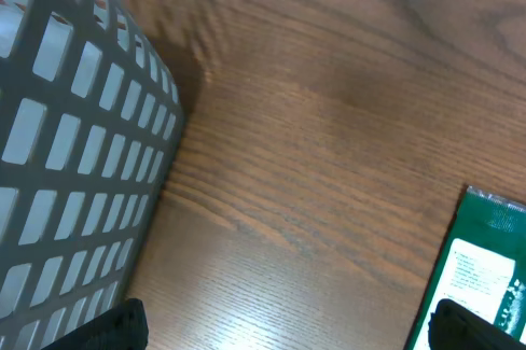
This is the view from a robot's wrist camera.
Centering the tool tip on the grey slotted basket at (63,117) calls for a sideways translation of 100 millimeters left.
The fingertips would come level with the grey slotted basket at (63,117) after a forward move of 84 millimeters.
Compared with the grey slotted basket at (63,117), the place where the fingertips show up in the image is lower.
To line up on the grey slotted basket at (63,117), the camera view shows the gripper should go up.
